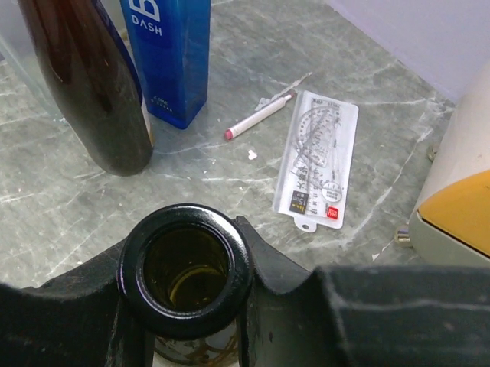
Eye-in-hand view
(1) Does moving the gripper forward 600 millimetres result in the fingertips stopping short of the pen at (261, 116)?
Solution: no
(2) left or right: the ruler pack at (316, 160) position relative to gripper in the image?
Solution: right
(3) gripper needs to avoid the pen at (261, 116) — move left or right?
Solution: left
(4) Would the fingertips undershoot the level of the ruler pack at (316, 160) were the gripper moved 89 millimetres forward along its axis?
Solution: yes
